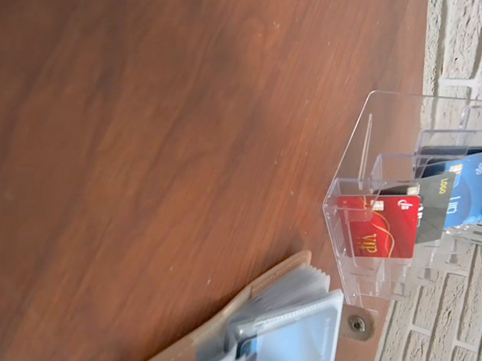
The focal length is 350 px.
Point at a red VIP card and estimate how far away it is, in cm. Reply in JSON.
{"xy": [383, 217], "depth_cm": 25.1}
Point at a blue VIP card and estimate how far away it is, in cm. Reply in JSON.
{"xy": [477, 170], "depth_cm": 24.4}
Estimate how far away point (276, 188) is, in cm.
16.7
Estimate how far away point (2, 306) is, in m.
0.07
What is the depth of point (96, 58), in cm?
7.8
